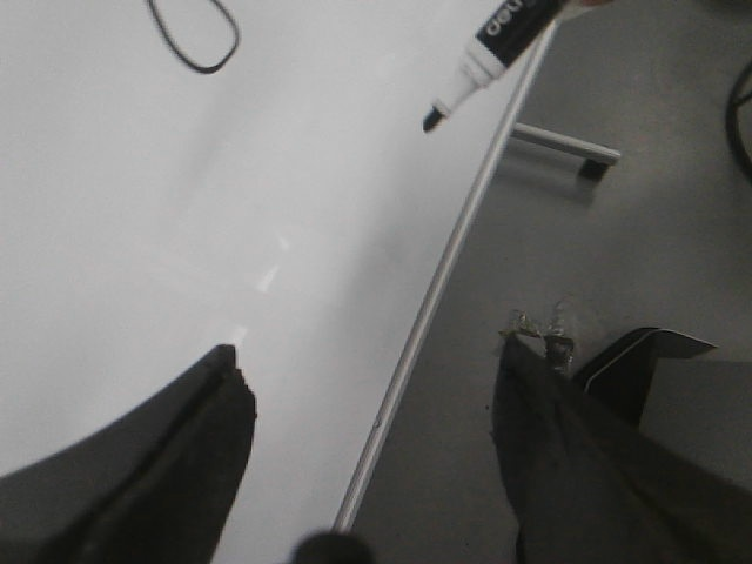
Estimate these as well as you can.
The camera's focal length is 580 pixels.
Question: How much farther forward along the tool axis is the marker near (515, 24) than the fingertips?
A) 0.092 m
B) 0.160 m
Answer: A) 0.092 m

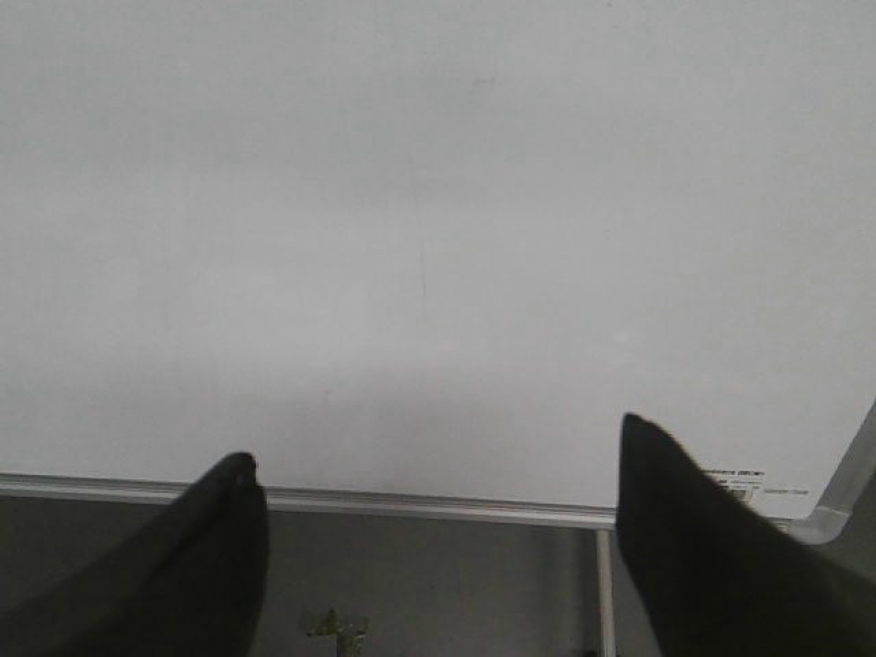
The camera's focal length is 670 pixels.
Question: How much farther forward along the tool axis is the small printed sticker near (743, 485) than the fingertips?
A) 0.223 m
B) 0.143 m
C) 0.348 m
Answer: A) 0.223 m

